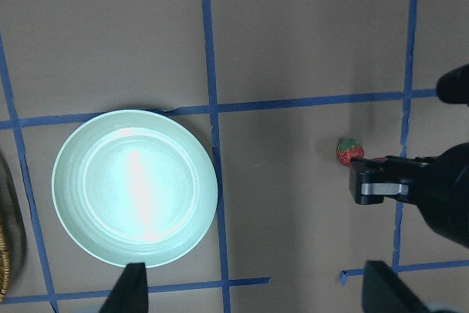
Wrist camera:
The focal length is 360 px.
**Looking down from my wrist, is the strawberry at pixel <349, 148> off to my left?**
No

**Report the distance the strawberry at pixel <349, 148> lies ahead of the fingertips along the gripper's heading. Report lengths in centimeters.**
28 cm

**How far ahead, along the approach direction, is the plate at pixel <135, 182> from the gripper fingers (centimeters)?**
29 cm

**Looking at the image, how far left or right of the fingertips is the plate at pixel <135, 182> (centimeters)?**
13 cm left

